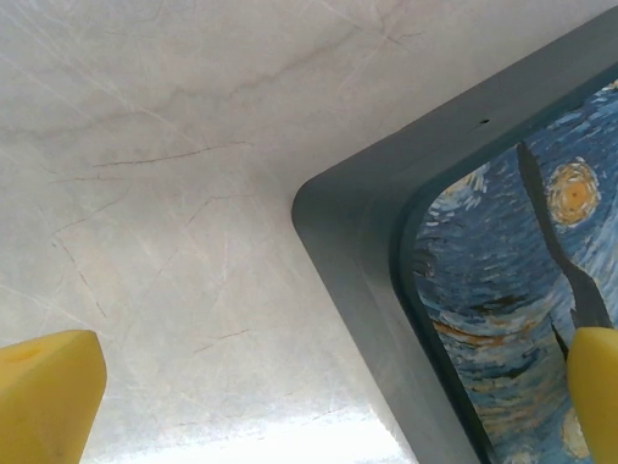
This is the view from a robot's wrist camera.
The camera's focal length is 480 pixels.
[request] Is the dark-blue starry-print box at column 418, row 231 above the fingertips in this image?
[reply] Yes.
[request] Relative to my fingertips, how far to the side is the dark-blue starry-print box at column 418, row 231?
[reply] Roughly 0.6 in right for the dark-blue starry-print box at column 418, row 231.
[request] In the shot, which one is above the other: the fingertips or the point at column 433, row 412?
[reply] The fingertips appear above the point at column 433, row 412 in the shot.
